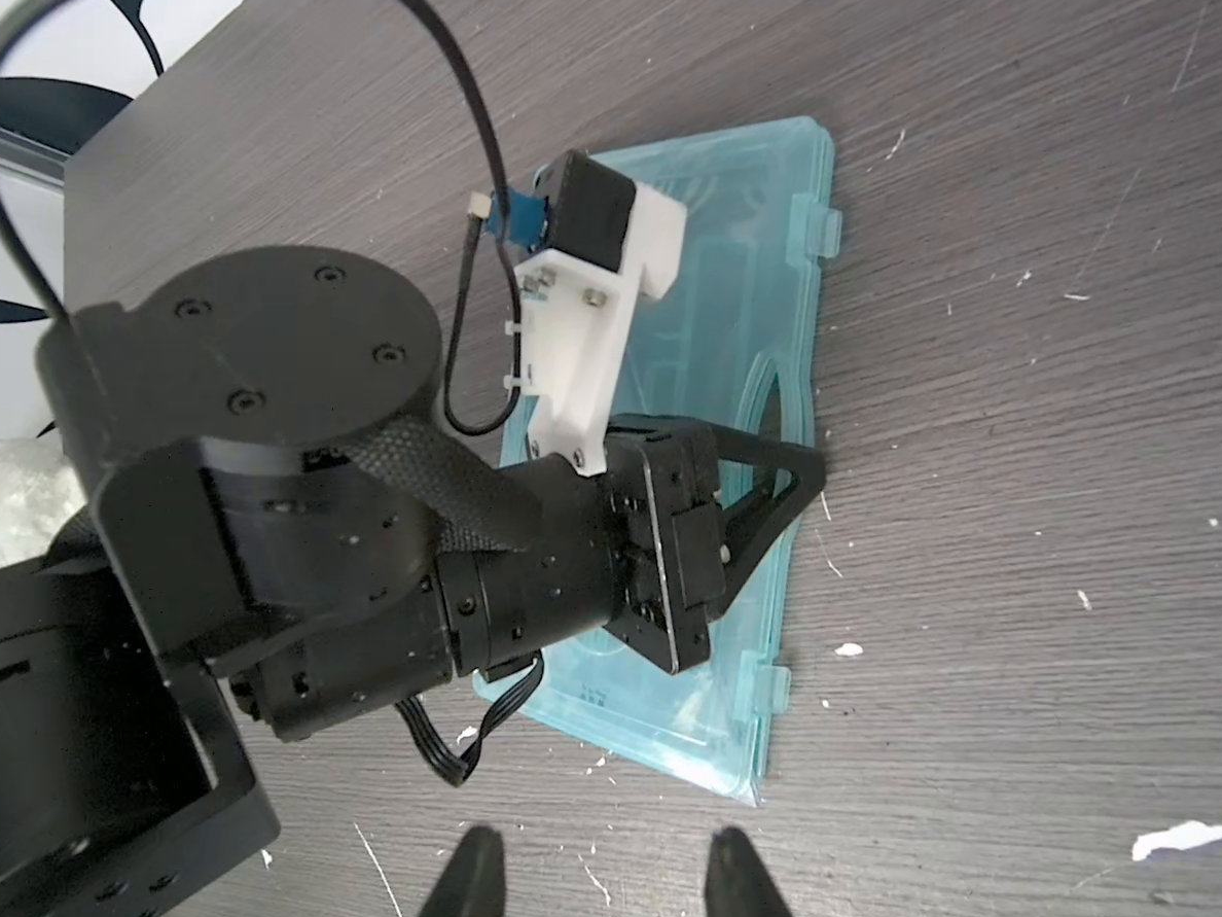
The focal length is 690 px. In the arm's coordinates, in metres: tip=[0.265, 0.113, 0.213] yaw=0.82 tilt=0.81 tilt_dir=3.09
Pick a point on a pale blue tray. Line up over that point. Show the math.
Pale blue tray: at (717, 353)
Going straight down, the gripper lands at: (927, 669)
Error right in the picture ≈ -0.083 m
Error up in the picture ≈ 0.125 m
Picture right, in the arm's axes = (cos(yaw), sin(yaw)) = (cos(0.82), sin(0.82)) = (0.682, 0.731)
Picture up, in the arm's axes = (-sin(yaw), cos(yaw)) = (-0.731, 0.682)
Move = error right × picture right + error up × picture up = -0.083 × (0.682, 0.731) + 0.125 × (-0.731, 0.682) = (-0.148, 0.025) m
New position = tip + move = (0.265, 0.113) + (-0.148, 0.025) = (0.117, 0.138) m
Length of the move = √((-0.148)² + 0.025²) = 0.150 m
Lined up to begin with (within 0.02 m)? 0.150 ≥ 0.02, so no
